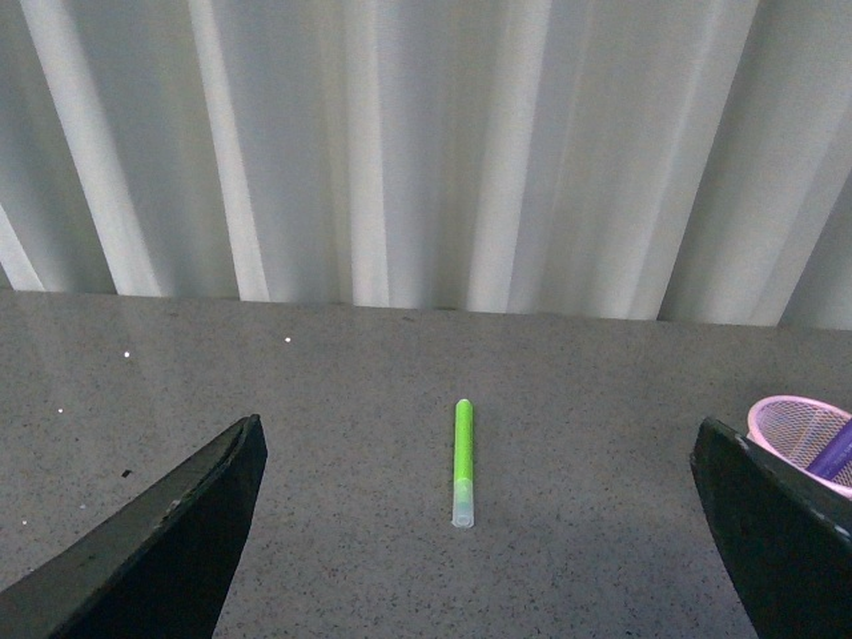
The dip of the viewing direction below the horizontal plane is 31°.
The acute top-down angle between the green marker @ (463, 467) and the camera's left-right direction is 86°.
